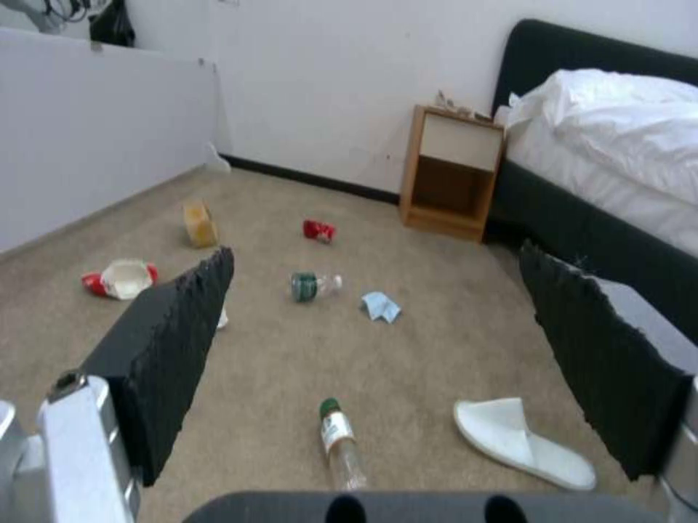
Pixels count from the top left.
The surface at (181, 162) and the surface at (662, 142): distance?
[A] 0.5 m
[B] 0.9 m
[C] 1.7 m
C
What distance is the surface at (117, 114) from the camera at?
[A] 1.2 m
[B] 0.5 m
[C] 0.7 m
A
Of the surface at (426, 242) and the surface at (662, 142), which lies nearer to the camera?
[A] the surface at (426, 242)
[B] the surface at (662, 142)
B
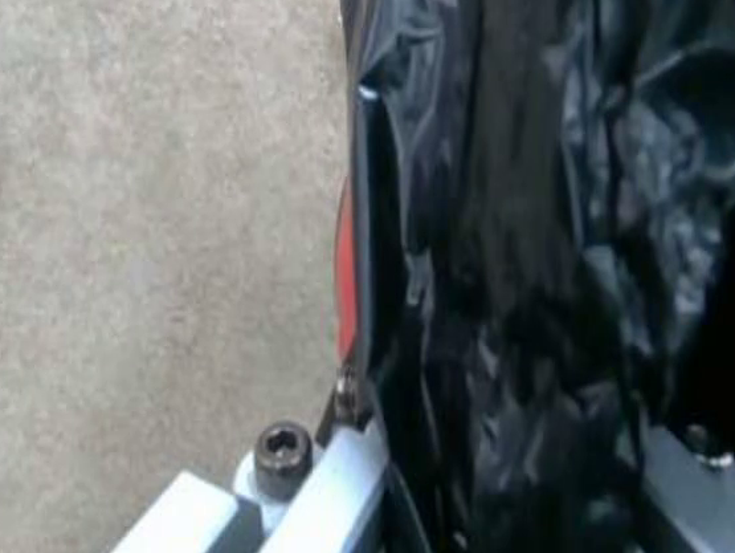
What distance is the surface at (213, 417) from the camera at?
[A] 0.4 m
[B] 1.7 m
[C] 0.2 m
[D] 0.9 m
A
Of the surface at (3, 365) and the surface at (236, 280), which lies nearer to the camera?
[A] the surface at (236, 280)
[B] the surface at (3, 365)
B
